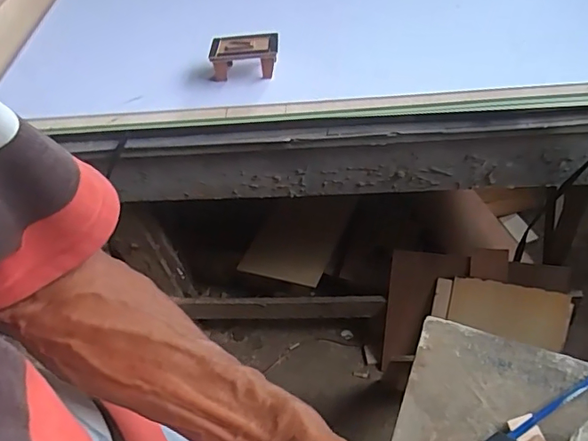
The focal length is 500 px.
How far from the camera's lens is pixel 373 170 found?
0.858 m

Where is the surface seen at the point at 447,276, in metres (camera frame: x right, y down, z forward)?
(0.356, 0.131, 1.132)

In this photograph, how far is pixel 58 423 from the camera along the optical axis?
26.5 centimetres

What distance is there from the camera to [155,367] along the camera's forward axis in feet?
1.001

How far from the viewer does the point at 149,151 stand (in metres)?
0.850

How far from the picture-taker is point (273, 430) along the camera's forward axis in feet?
0.902

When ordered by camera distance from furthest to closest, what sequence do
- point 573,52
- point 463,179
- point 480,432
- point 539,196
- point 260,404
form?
point 539,196
point 573,52
point 463,179
point 480,432
point 260,404

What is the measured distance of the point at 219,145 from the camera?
2.713 feet

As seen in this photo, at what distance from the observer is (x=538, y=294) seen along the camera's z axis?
1068mm

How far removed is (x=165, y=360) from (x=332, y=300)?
0.936 meters

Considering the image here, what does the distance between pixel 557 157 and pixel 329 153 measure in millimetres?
387

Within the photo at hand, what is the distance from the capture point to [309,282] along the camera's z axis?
129.1 centimetres

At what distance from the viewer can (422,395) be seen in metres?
0.641

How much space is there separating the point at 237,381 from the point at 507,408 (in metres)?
0.462

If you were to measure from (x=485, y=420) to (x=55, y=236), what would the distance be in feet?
1.784

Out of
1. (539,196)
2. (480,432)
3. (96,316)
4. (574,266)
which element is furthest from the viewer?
(539,196)

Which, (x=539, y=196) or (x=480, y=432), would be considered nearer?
(x=480, y=432)

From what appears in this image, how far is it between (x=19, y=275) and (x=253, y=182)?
602mm

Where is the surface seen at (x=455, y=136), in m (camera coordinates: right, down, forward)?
(0.262, -0.137, 0.790)

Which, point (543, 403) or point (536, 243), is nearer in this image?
point (543, 403)

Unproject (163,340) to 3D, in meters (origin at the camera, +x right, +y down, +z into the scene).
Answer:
(-0.079, 0.073, 0.311)

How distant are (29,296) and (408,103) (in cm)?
60.7
